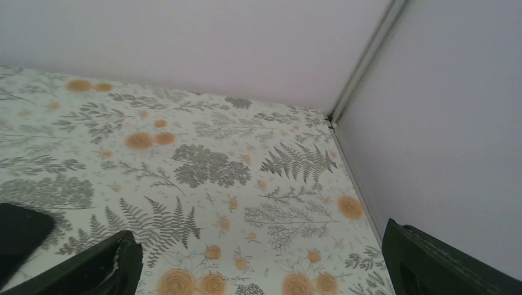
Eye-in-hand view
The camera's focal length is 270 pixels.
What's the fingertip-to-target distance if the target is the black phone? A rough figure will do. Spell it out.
Three hundred thirty-eight millimetres
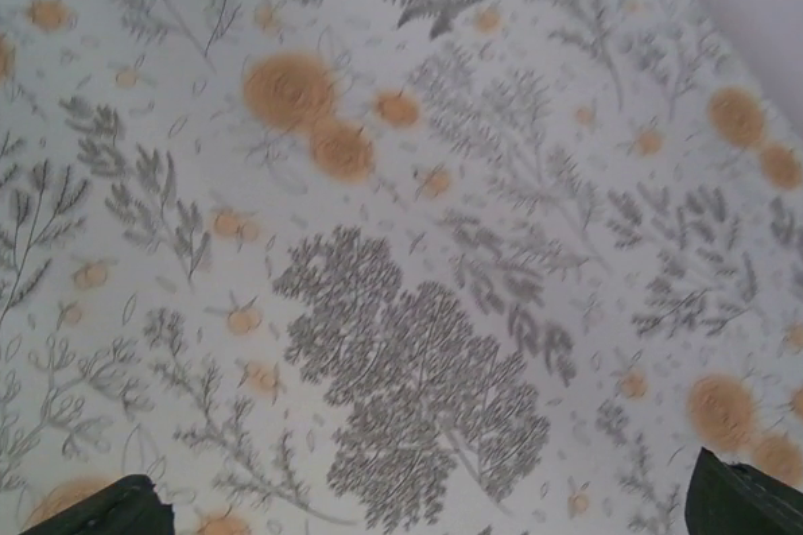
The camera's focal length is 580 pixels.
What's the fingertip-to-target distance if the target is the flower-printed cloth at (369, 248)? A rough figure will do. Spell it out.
Two hundred one millimetres
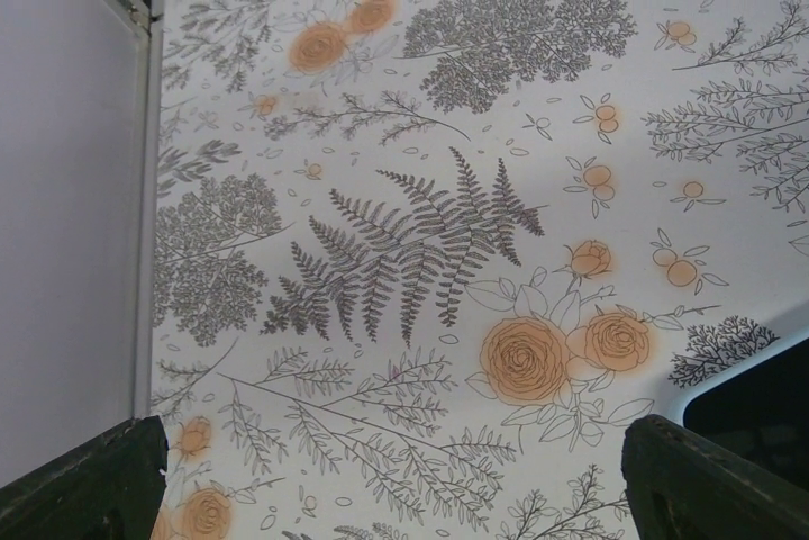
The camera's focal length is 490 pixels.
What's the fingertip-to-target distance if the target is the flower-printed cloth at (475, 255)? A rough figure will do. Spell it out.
One hundred sixty-two millimetres
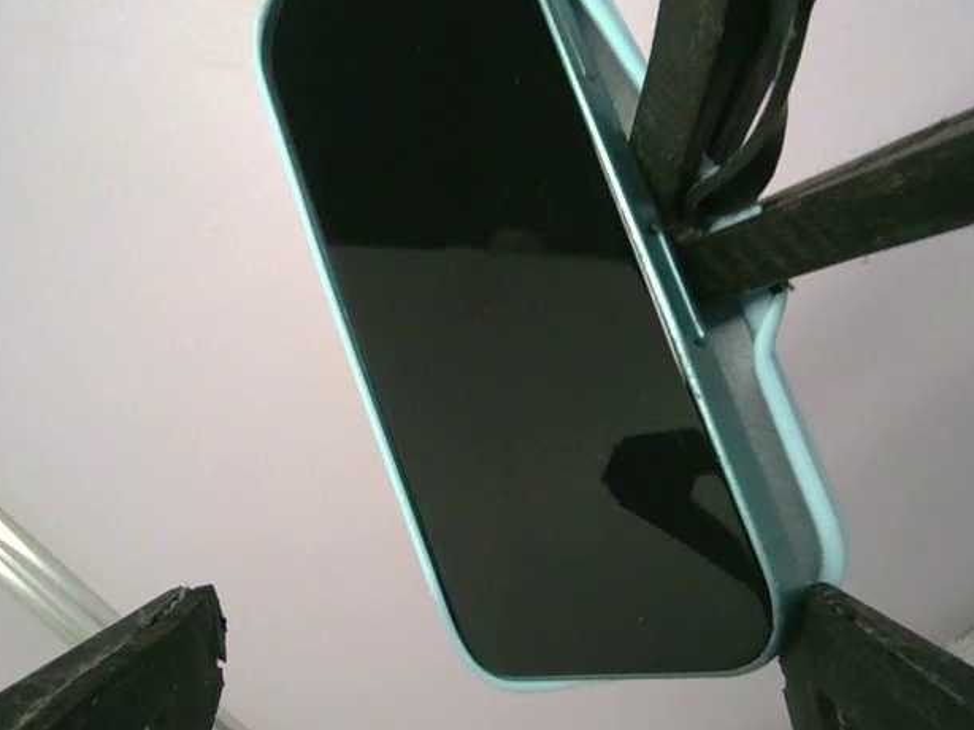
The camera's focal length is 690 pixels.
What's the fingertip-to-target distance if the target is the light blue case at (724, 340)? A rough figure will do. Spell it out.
Fifty-one millimetres
